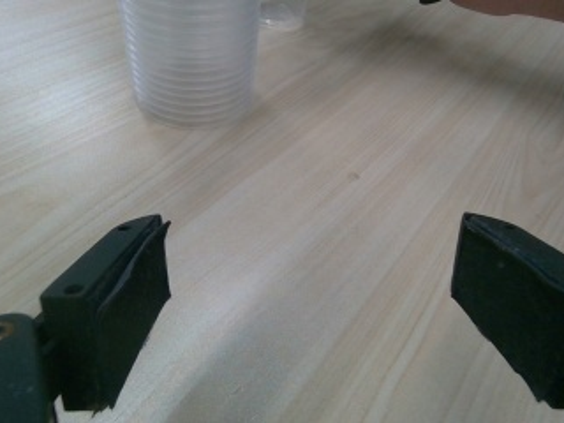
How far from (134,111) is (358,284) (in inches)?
6.06

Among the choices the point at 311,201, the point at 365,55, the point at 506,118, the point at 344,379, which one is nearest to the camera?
the point at 344,379

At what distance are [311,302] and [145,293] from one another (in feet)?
0.285

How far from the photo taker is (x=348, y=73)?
0.269 metres

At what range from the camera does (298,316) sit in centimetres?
15.2

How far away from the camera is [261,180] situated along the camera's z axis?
0.638 ft

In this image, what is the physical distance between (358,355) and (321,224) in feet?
0.202

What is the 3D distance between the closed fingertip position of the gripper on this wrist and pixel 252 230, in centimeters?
6.6

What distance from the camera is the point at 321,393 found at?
0.135 metres

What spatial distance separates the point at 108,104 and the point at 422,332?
0.200 meters

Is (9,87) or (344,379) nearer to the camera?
(344,379)

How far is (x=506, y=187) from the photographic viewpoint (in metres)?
0.218

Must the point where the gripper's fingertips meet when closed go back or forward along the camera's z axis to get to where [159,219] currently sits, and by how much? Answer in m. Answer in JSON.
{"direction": "back", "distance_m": 0.020}

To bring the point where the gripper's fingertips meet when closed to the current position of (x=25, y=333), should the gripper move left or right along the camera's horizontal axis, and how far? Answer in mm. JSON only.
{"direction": "left", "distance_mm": 49}

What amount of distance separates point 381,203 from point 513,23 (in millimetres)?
292

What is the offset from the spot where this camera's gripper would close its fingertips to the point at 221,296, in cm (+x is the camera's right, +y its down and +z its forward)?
(-3.2, 2.8, 4.0)

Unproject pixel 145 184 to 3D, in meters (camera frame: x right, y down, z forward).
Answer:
(-0.066, -0.013, 0.182)

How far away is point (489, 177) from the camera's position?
0.726 feet

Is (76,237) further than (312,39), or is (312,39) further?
(312,39)

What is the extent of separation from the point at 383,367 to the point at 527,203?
0.134 meters

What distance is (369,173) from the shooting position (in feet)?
0.685

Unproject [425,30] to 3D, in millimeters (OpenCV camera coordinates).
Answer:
(123, -155, 328)

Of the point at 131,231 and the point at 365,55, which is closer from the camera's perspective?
the point at 131,231

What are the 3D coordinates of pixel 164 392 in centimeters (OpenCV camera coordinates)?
(-4.0, 6.1, 12.8)

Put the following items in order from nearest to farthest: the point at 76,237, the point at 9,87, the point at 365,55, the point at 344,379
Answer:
the point at 344,379 → the point at 76,237 → the point at 9,87 → the point at 365,55

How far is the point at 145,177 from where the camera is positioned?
7.30 inches

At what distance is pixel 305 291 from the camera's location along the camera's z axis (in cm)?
15.9
